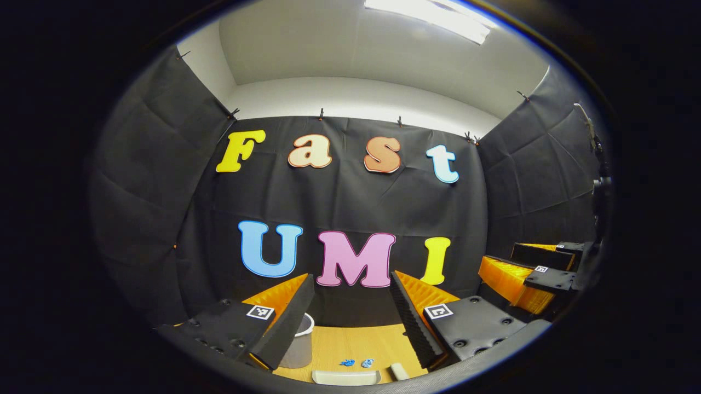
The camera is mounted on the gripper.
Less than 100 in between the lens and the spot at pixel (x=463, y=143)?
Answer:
yes
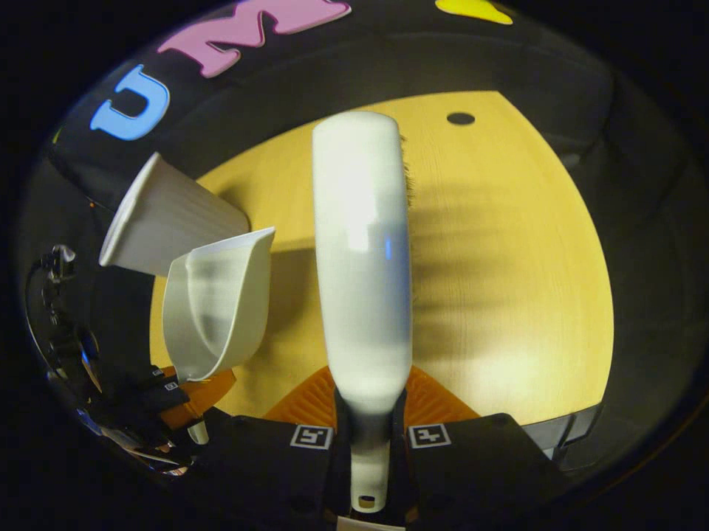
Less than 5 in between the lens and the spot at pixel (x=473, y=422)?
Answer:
yes
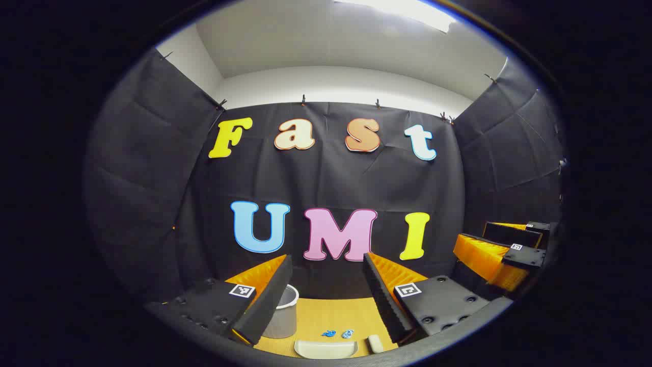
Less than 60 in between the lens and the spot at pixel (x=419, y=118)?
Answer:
yes
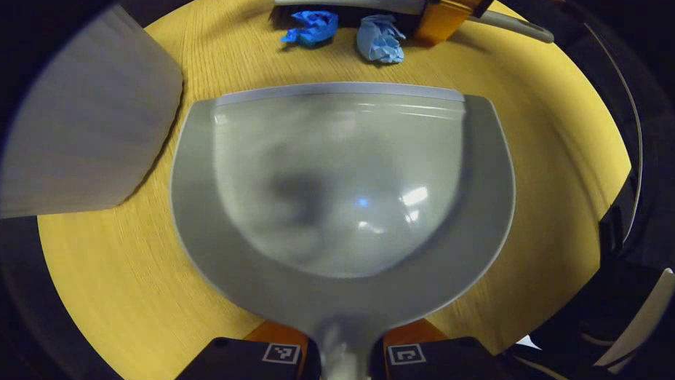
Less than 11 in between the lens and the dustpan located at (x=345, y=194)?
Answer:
yes
